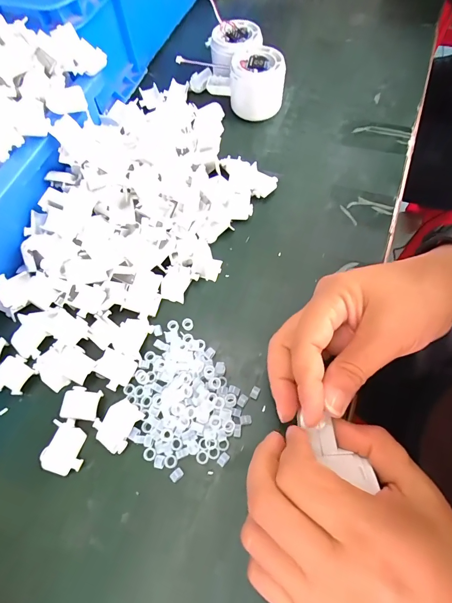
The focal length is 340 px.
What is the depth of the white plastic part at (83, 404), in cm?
25.5
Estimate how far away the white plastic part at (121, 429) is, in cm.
24.9
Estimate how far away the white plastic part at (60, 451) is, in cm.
24.1
